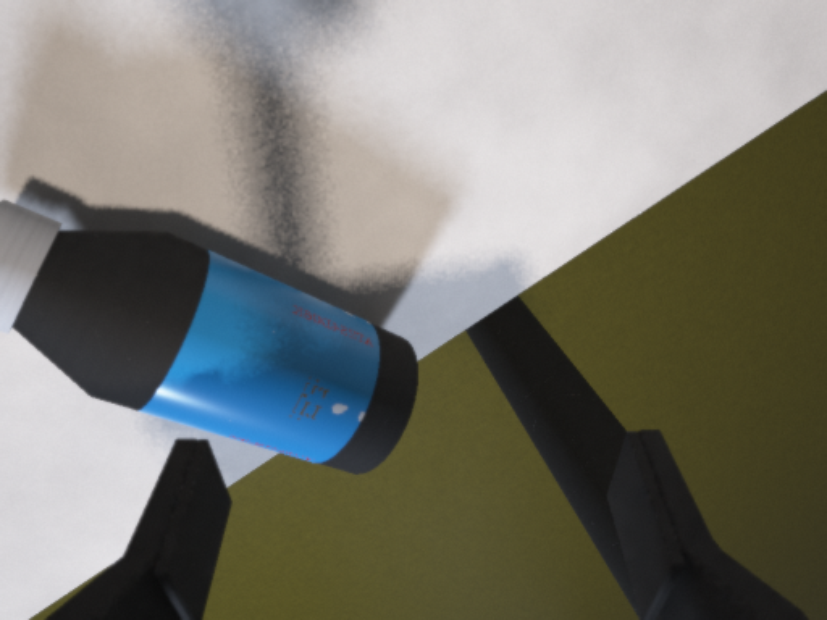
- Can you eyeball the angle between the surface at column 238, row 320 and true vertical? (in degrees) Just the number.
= 40
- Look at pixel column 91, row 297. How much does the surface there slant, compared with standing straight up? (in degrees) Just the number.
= 50
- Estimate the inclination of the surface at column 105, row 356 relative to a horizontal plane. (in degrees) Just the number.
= 25
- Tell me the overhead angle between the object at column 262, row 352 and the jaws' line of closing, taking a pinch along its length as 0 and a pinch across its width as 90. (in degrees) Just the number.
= 37
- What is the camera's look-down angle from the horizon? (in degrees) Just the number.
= 54
